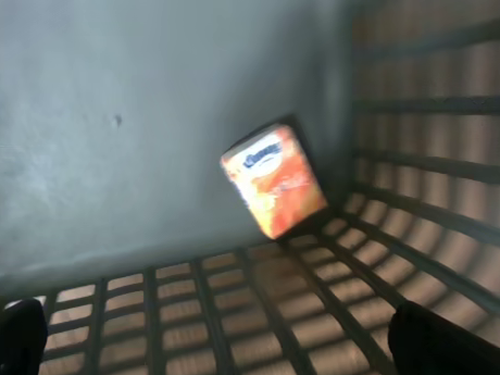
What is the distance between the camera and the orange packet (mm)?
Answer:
Roughly 262 mm.
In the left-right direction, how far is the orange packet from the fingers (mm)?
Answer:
37 mm to the right.
